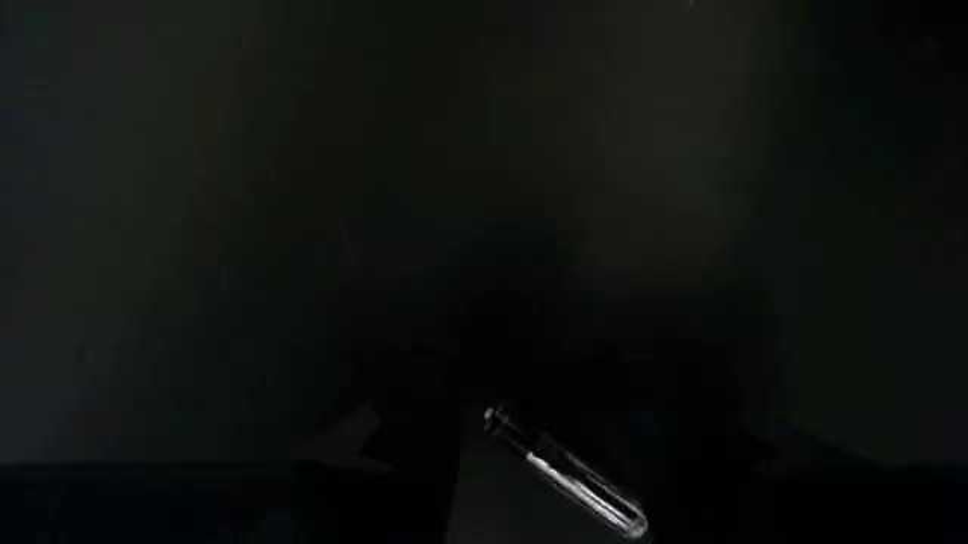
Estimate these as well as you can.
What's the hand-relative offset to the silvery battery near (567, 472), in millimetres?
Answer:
Right: 10 mm; down: 33 mm; forward: 2 mm
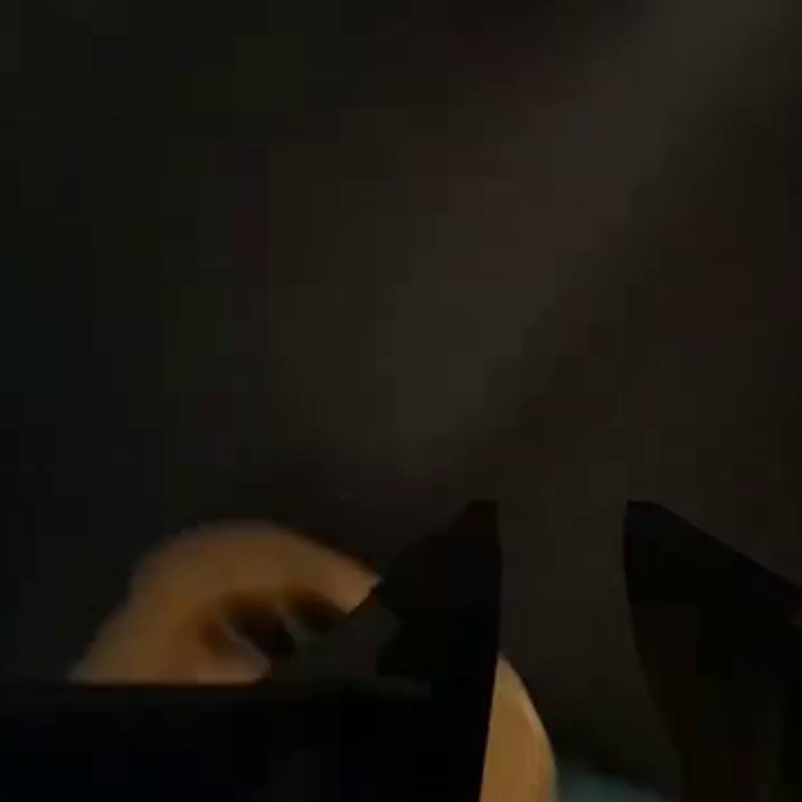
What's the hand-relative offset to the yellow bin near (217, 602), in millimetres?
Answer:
Left: 79 mm; down: 53 mm; forward: 58 mm
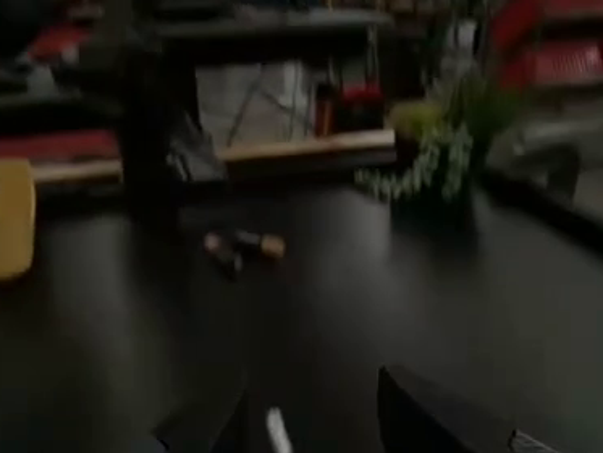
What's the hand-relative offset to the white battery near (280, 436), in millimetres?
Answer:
Left: 3 mm; down: 101 mm; forward: 122 mm
